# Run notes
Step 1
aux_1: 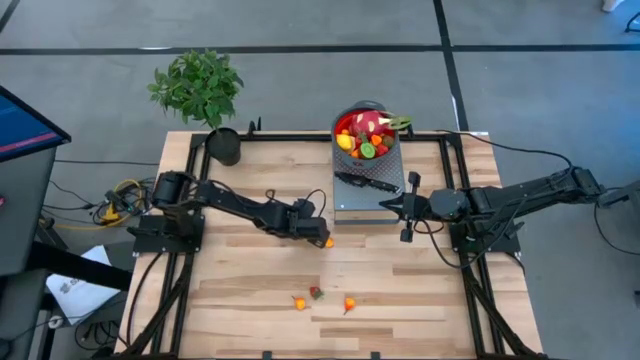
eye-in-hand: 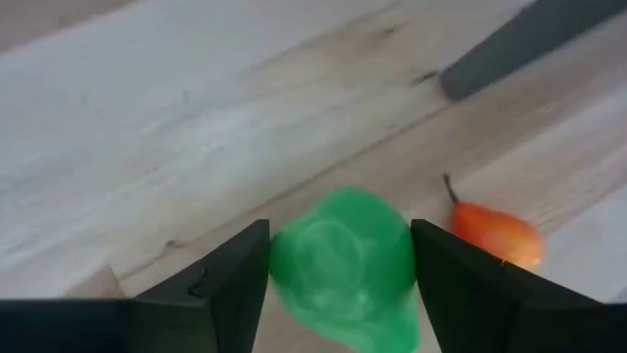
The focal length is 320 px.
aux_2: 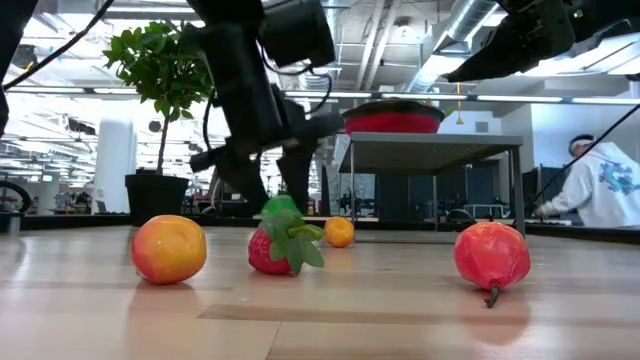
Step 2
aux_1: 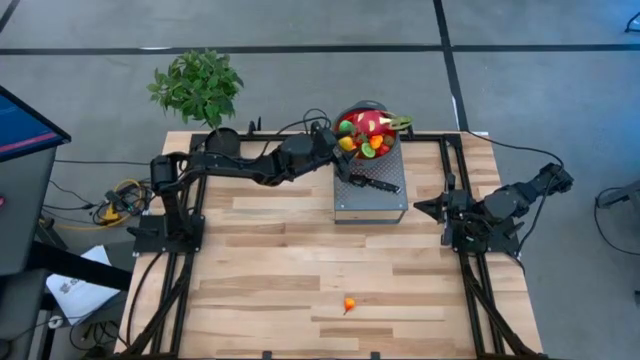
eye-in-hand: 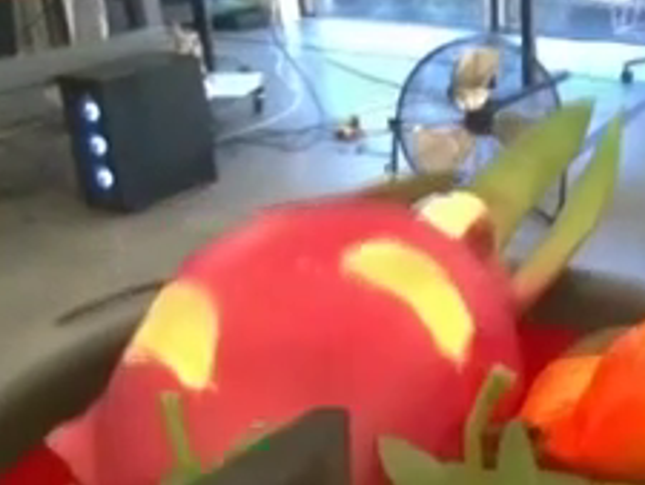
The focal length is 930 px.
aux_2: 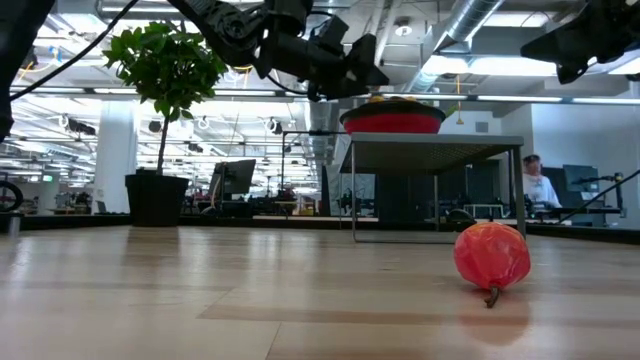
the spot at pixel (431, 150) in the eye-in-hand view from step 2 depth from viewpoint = 303.0cm
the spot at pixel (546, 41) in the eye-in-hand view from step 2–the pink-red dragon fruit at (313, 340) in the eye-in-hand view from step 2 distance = 445.2cm
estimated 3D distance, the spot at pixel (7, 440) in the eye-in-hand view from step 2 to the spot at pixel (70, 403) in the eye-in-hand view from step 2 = 1.7cm
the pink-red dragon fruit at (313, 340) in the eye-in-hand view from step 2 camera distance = 16.4cm
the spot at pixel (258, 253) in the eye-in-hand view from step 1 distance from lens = 8.5cm
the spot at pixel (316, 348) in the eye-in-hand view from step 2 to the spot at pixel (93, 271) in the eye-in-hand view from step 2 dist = 292.9cm
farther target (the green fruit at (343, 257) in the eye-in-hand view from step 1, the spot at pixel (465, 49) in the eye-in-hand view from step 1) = the spot at pixel (465, 49) in the eye-in-hand view from step 1
